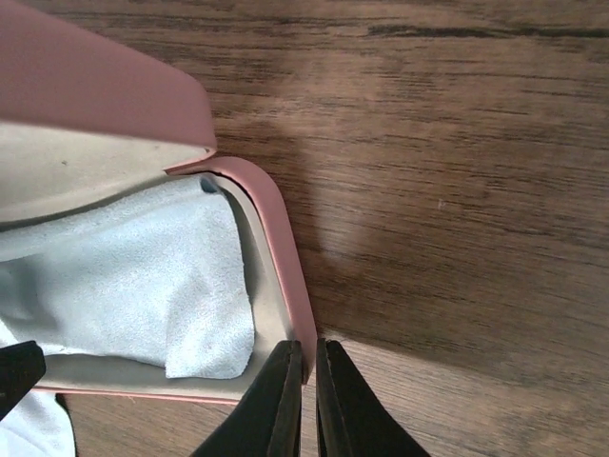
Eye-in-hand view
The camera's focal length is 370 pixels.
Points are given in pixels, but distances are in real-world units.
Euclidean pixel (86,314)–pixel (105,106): 4 inches
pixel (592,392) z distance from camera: 3 inches
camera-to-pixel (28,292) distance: 5 inches
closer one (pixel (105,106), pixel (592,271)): pixel (105,106)
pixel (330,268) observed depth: 4 inches
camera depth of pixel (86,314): 5 inches
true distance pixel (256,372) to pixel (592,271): 3 inches
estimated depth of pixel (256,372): 4 inches
